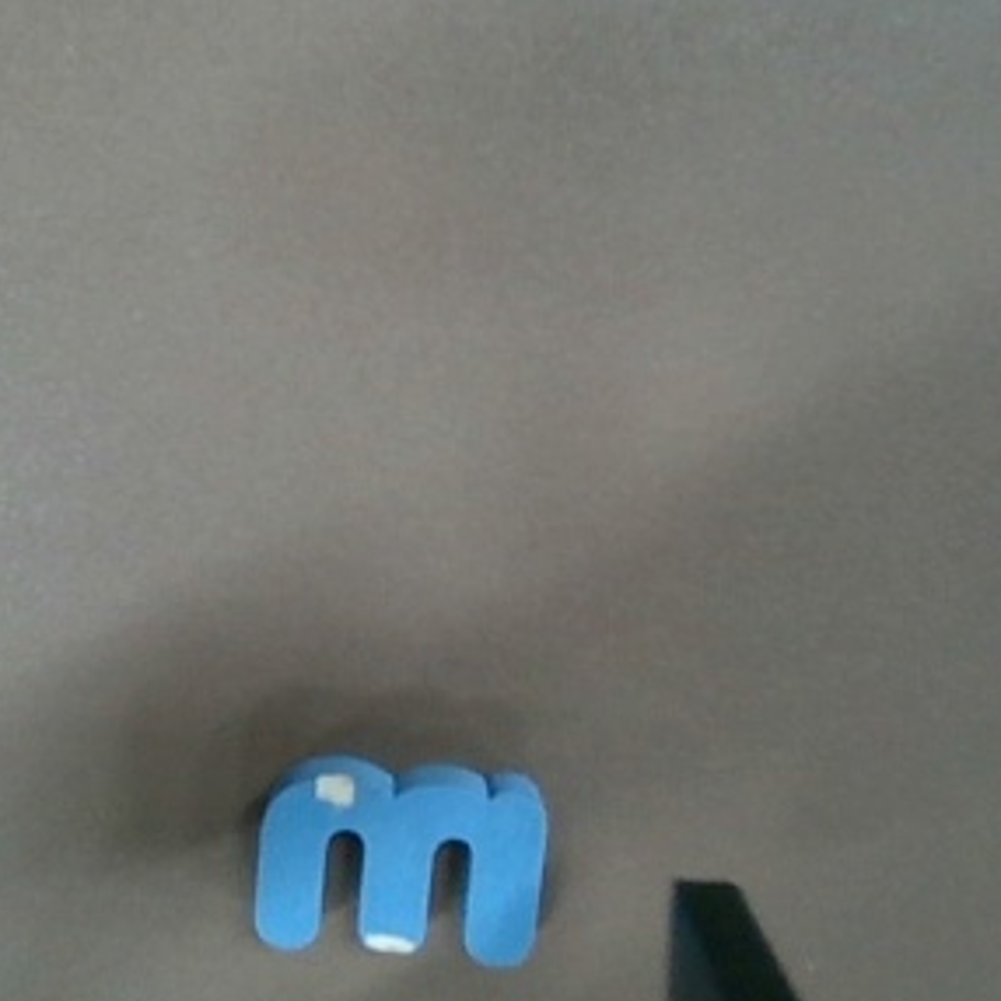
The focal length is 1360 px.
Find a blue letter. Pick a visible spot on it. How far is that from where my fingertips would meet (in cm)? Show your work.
Where the fingertips would meet: at (297, 965), depth: about 16.4 cm
Blue letter: at (421, 813), depth: about 17.3 cm
Forward = object depth - fingertip depth = 17.3 - 16.4 = 0.9 cm
Right of the fingertips: about 1.5 cm
Down from the fingertips: about -1.6 cm
Straight-line distance = sqrt(forward^2 + right^2 + down^2) = sqrt(0.9^2 + 1.5^2 + (-1.6)^2) = 2.4 cm
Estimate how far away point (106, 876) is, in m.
0.181
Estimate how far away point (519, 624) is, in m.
0.177
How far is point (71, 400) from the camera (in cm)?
17.3
